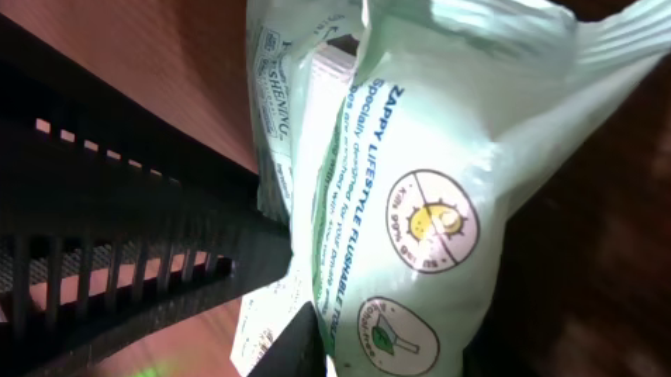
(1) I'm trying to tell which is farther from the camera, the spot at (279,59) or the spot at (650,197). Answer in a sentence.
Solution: Out of the spot at (279,59) and the spot at (650,197), the one further from the camera is the spot at (279,59).
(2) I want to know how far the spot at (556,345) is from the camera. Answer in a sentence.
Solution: From where the picture was taken, the spot at (556,345) is about 82 mm away.
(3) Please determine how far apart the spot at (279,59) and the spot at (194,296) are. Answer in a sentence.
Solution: Going straight from the spot at (279,59) to the spot at (194,296) covers 57 mm.
